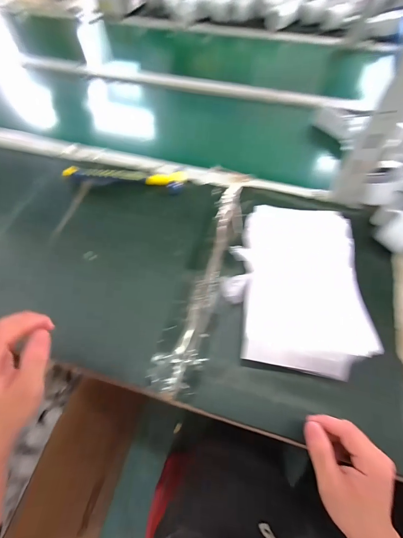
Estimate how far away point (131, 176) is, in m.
0.547
